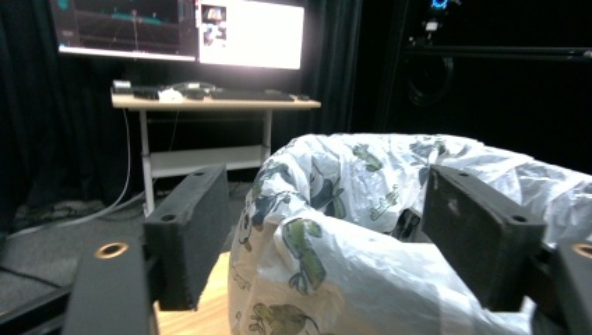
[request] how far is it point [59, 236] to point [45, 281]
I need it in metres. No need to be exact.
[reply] Measured point to point, point [59, 236] and point [45, 281] are 0.3 meters apart.
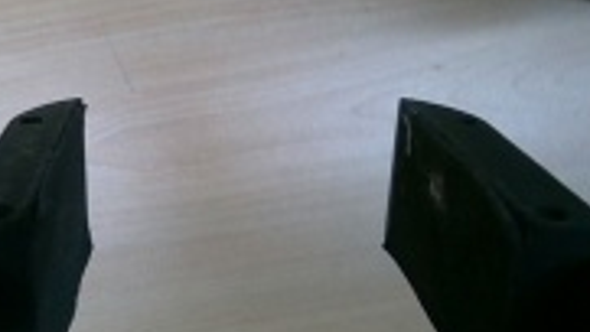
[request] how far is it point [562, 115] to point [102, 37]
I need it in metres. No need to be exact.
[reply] Measured point to point, point [562, 115] and point [102, 37] are 0.2 meters apart.
